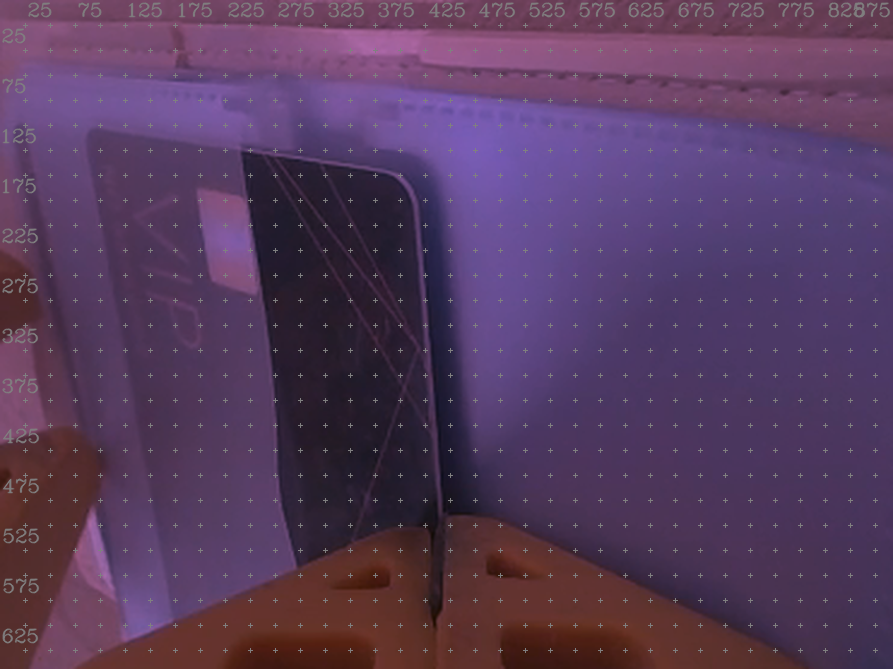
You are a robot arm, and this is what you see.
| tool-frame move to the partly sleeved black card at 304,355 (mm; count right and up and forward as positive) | (-15, +14, +17) |
